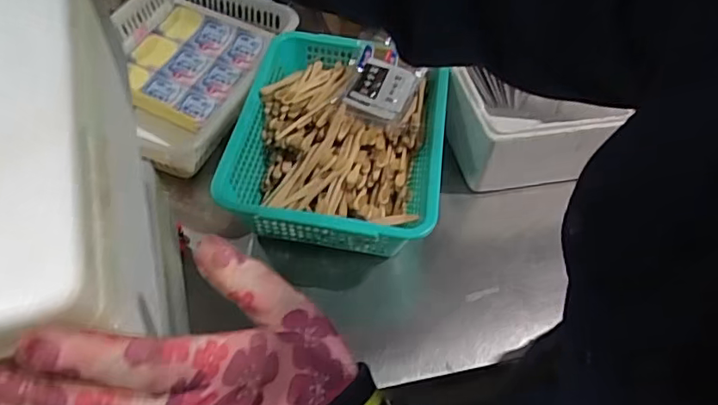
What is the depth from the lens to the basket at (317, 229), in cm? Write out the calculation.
Edge pixels: (212, 179), (438, 217)
True size across the view ≈ 31.5 cm
Size in pixels = √((438 - 212)² + (217 - 179)²) = 229 px
Focal length ≈ 560 px
Depth = focal length × true size / size in pixels = 560 × 31.5 / 229 = 77.0 cm
